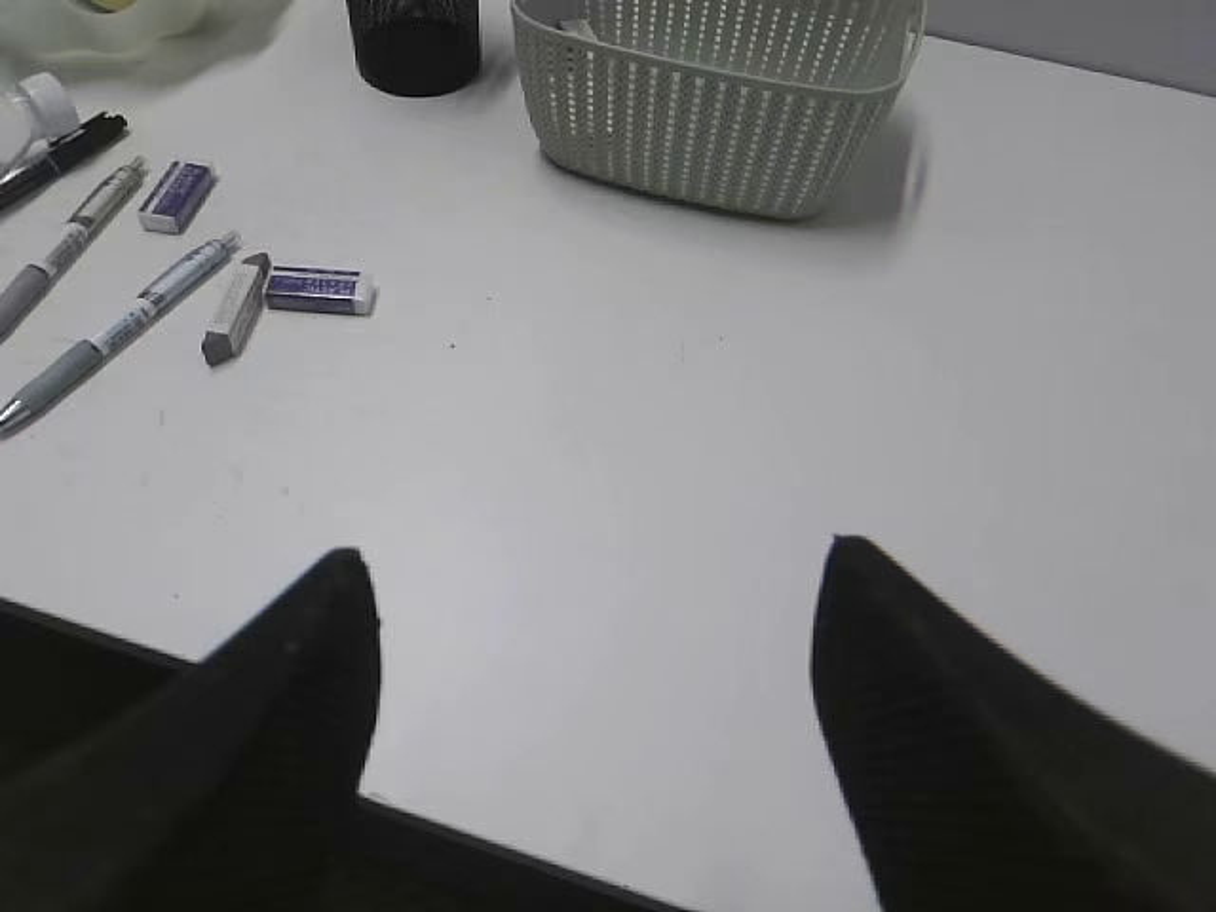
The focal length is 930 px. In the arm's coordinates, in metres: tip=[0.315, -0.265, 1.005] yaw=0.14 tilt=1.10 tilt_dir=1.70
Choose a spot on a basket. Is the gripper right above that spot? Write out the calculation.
Basket: at (705, 116)
Going straight down, the gripper lands: below the image
Gap right in the image: about 0.061 m
Gap up in the image: about 0.348 m
Image right, in the arm's axes = (cos(yaw), sin(yaw)) = (cos(0.14), sin(0.14)) = (0.990, 0.140)
Image up, in the arm's axes = (-sin(yaw), cos(yaw)) = (-0.140, 0.990)
Move = gap right * image right + gap up * image up = 0.061 * (0.990, 0.140) + 0.348 * (-0.140, 0.990) = (0.012, 0.353) m
Goal = tip + move = (0.315, -0.265) + (0.012, 0.353) = (0.327, 0.088) m
Distance to move = sqrt(0.012^2 + 0.353^2) = 0.353 m
Lined up (within 0.02 m)? 0.353 >= 0.02, so no
